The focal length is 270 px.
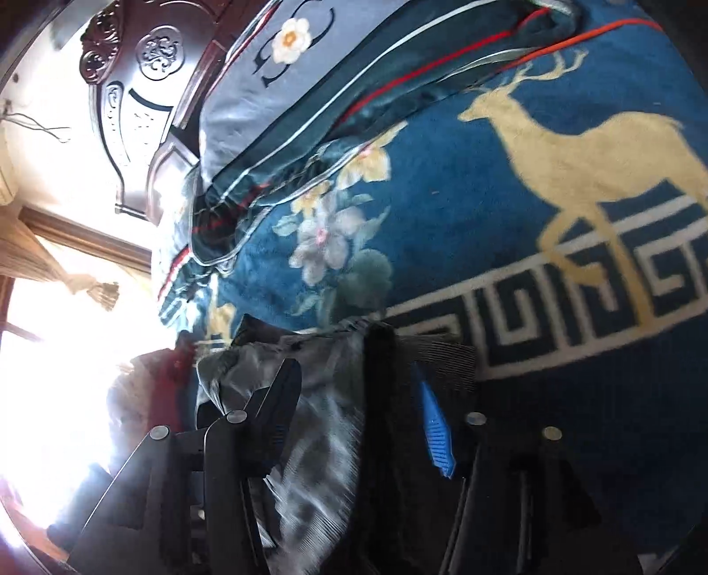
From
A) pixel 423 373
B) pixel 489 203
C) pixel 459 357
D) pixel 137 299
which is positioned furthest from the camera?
pixel 137 299

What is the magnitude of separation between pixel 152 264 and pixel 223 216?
0.569 m

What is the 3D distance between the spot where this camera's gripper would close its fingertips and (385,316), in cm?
8.6

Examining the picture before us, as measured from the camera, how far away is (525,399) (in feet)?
0.382

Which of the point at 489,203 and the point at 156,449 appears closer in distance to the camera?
the point at 156,449

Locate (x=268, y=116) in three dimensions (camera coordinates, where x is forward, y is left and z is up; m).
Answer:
(0.340, 0.129, 0.275)

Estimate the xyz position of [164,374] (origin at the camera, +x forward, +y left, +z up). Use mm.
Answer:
(556, 482, -205)

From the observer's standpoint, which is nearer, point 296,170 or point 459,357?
point 459,357

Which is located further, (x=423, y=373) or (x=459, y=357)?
(x=459, y=357)

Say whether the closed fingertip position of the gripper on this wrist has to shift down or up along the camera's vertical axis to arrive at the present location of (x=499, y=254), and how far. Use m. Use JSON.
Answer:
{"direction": "up", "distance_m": 0.062}

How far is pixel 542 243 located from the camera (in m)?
0.128

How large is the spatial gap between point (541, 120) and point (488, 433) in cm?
20.1

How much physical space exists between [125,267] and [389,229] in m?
2.390

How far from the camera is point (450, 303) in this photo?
6.67 inches

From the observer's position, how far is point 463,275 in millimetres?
166

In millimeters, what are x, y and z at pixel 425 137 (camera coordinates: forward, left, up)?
(211, -67, 143)

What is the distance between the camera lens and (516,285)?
0.138 meters

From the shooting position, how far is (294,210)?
356 millimetres

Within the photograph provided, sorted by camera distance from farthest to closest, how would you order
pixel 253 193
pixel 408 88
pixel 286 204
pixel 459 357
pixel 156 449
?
pixel 253 193 → pixel 286 204 → pixel 408 88 → pixel 459 357 → pixel 156 449

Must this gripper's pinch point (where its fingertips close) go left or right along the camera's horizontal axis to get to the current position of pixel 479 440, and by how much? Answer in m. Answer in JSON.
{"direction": "right", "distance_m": 0.035}

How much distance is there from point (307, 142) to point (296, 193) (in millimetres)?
75

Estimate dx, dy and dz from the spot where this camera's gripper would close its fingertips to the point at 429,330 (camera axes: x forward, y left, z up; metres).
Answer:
(0.048, -0.050, 0.013)

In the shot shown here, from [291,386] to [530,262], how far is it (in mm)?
142

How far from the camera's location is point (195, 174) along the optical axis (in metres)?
0.532

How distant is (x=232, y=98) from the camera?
0.360 meters

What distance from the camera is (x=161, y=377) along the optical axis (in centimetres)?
54.6

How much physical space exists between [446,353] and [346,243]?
16.3 centimetres
